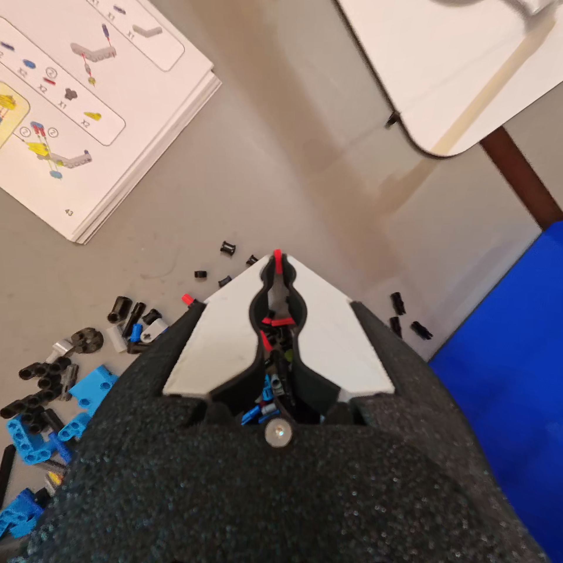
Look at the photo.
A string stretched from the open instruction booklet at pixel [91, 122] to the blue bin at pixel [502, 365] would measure 26.6 centimetres.
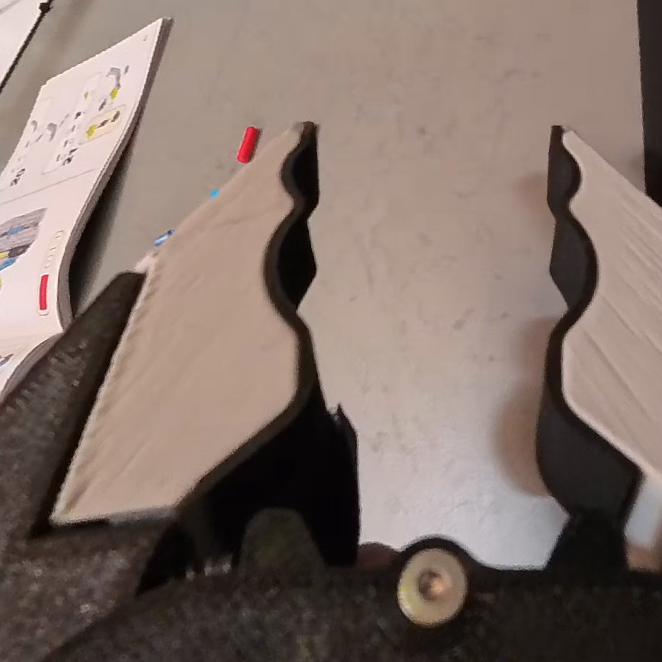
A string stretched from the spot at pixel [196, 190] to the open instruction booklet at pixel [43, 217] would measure 10.2 centimetres.
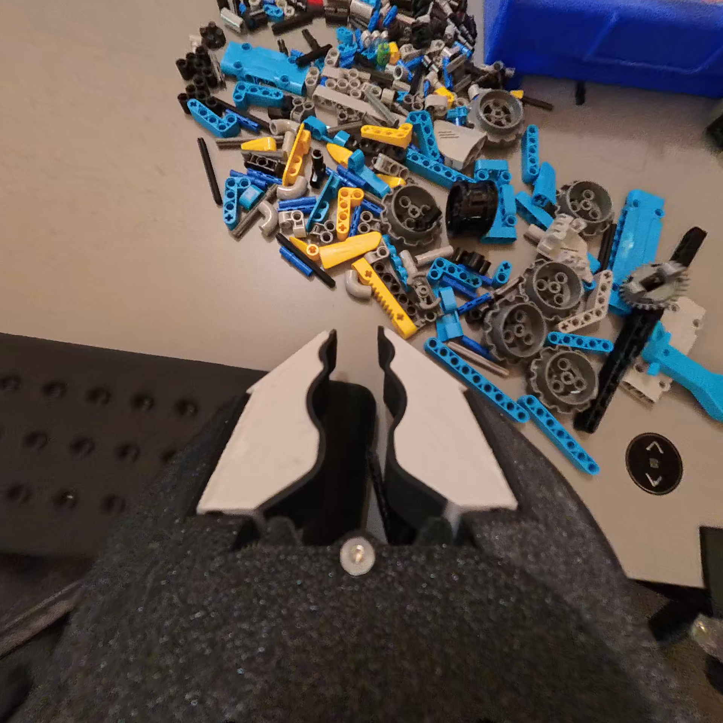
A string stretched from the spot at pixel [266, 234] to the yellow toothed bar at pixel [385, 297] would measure 8.3 centimetres.
